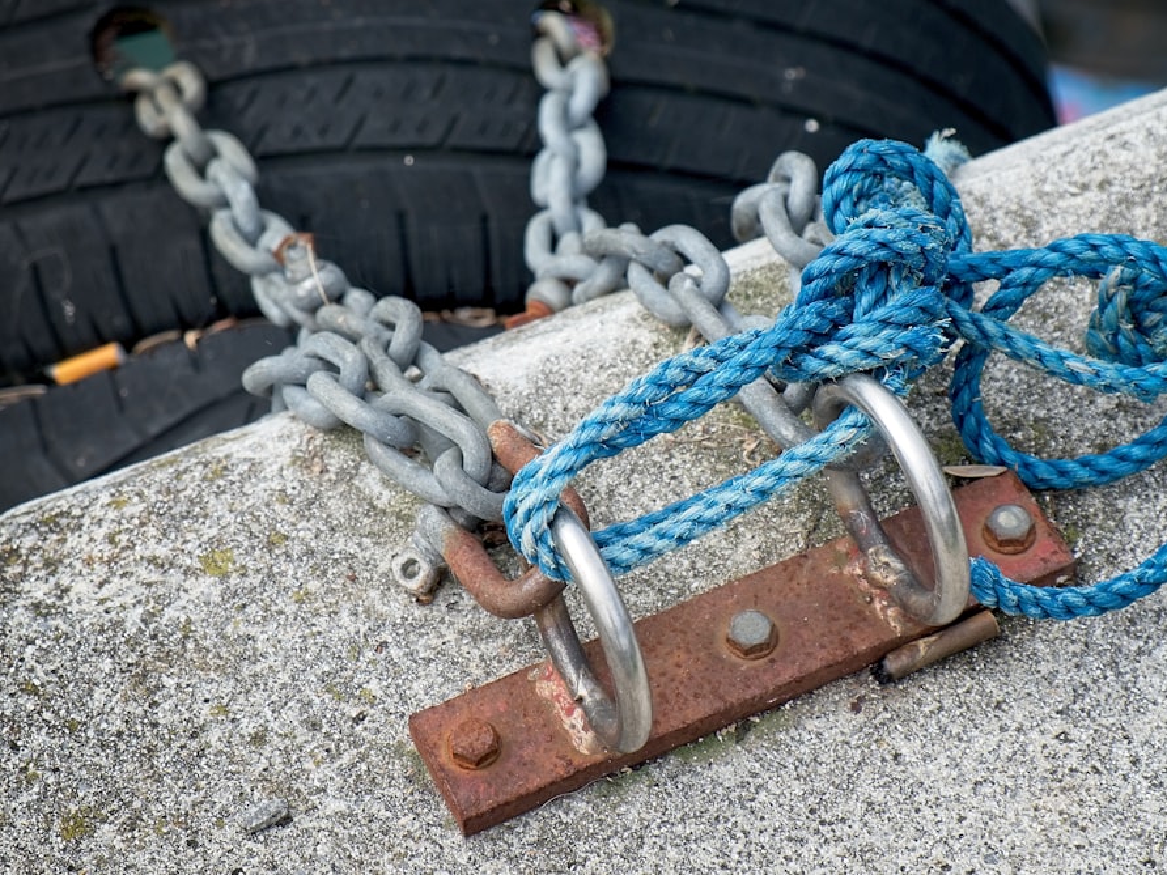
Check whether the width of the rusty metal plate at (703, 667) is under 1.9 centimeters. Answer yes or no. No
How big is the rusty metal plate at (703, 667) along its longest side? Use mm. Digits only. 239
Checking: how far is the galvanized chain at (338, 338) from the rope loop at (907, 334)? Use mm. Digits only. 243
